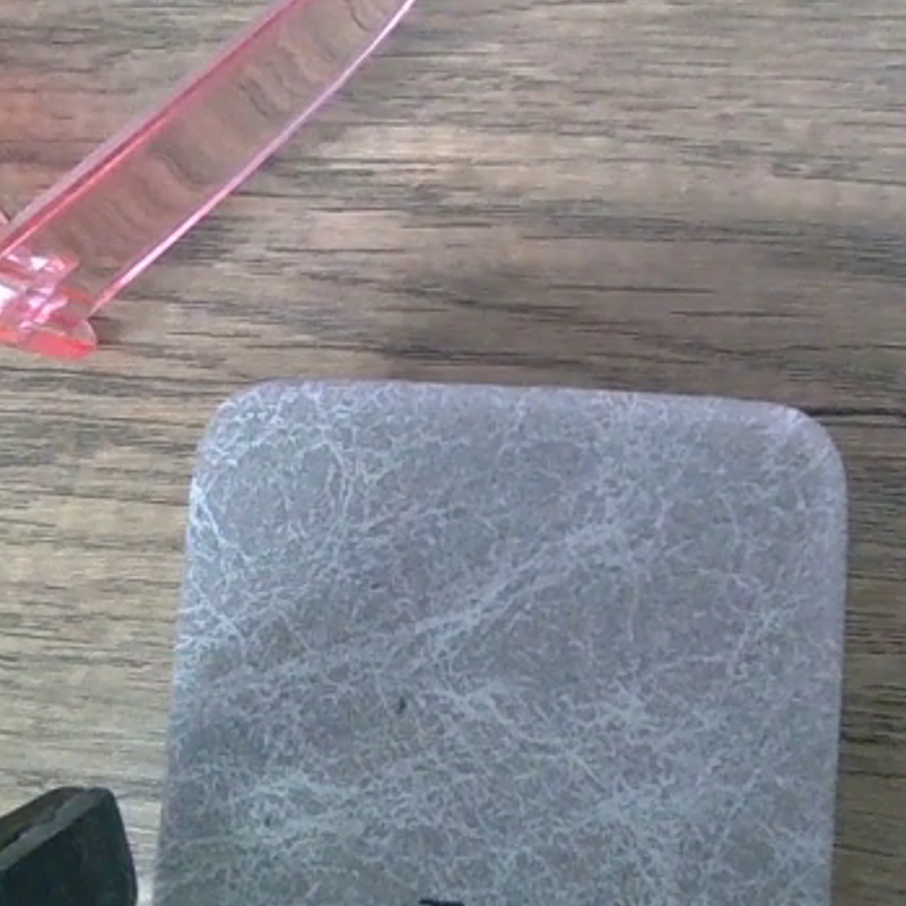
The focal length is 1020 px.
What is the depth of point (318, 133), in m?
0.139
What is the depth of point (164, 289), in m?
0.140
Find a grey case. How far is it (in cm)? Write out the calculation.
Pixel: (497, 829)
Opposite edges: (170, 738), (833, 774)
Size in pixels = √((833 − 170)² + (774 − 738)²) = 664 px
Actual size ≈ 6.3 cm
Distance from the camera = focal length × actual size / size in pixels = 1020 × 6.3 / 664 = 9.7 cm
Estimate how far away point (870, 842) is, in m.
0.124
